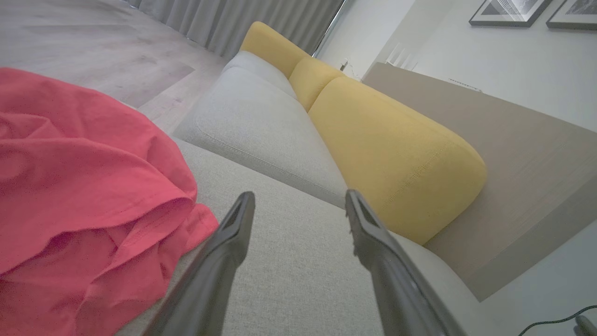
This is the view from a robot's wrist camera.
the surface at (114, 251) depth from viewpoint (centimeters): 17
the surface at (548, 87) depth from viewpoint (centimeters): 91
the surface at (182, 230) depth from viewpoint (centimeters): 21
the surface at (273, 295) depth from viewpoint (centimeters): 25
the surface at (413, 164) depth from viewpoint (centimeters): 67
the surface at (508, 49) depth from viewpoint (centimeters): 113
